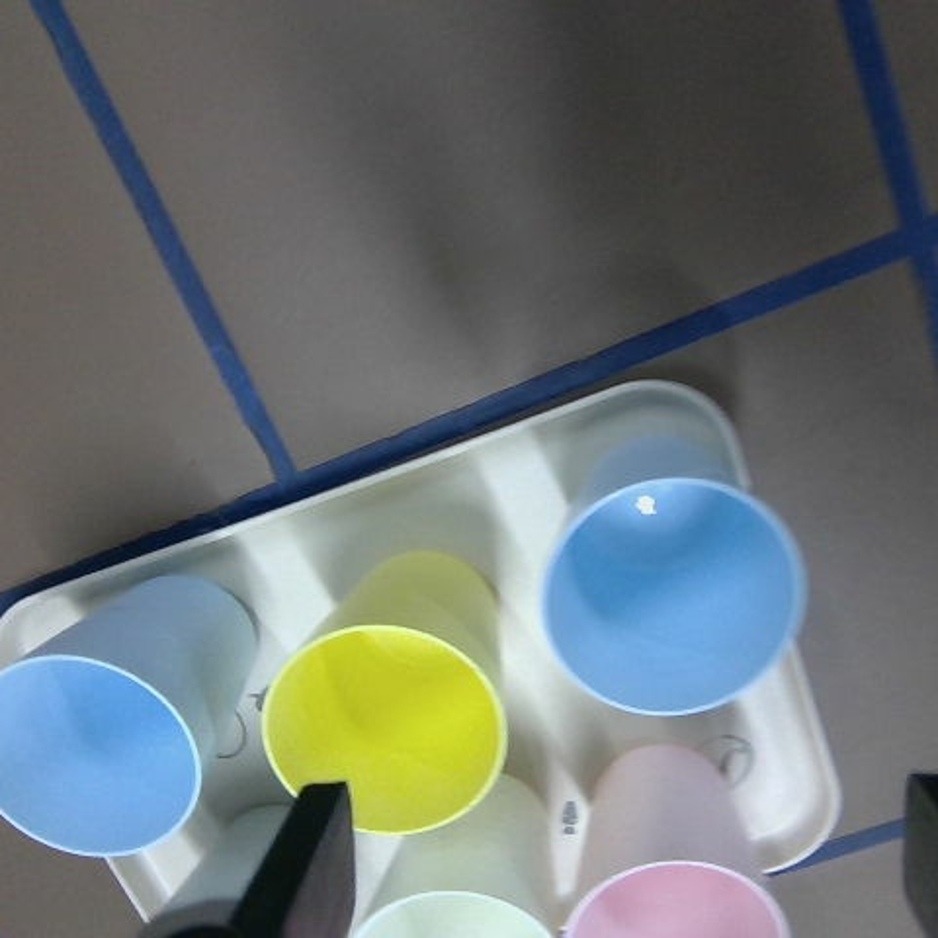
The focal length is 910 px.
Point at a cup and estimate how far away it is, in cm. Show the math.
Position in the image: (92, 733)
Endpoints: (68, 630), (187, 816)
Size in the image = sqrt((187 - 68)^2 + (816 - 630)^2) = 221 px
Actual size ≈ 7.0 cm
Depth = focal length * actual size / size in the image = 910 * 7.0 / 221 = 28.8 cm
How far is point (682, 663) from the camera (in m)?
0.289
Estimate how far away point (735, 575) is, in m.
0.302
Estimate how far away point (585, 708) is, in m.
0.363
